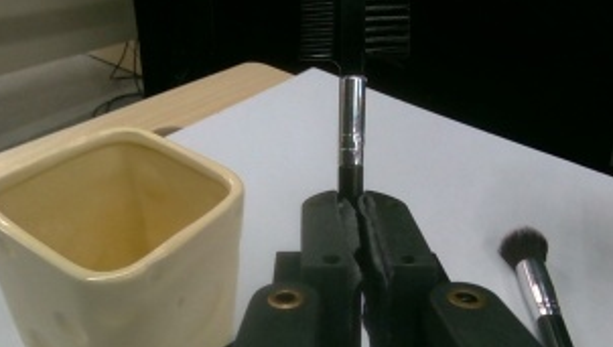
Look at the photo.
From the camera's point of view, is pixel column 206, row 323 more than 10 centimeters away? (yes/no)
yes
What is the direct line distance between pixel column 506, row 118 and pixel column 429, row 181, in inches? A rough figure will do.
About 28 inches apart.
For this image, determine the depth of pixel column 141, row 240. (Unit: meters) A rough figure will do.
That's 0.24 meters.
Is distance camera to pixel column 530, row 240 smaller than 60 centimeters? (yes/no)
yes
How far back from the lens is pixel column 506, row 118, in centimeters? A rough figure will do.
Approximately 102 centimeters.
